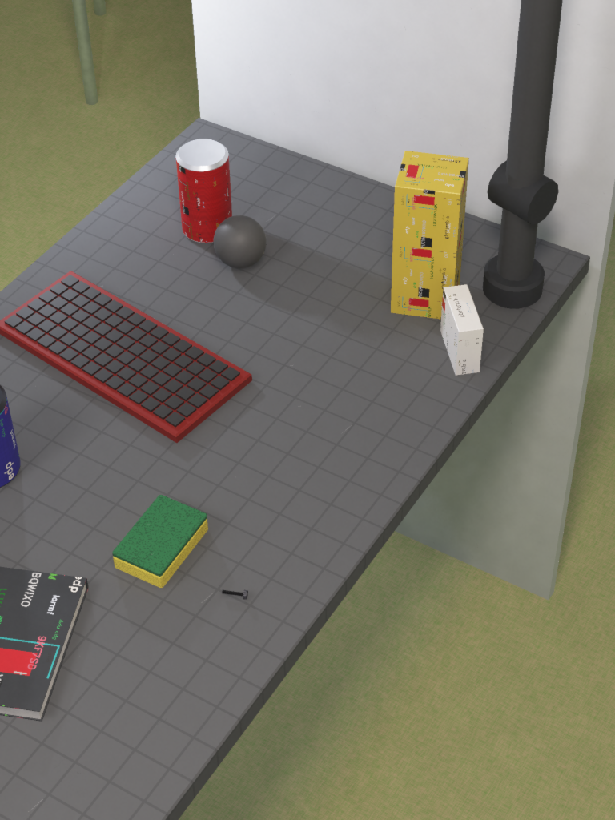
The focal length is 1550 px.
**Question:** For the log: distance between the keyboard at (124, 355) and the can at (203, 188)?
**Answer:** 25 cm.

**Question:** Guess how far the can at (203, 188) is from the lens.
**Answer:** 194 cm.

**Question:** The ball at (239, 242) and the box at (428, 231): distance?
**Answer:** 25 cm.

**Question:** In three-dimensional space, how far apart are point (62, 475) and point (397, 328)?
**Answer:** 45 cm.

**Question:** is point (580, 619) nearer to camera compared to the ball at (239, 242)
**Answer:** No.

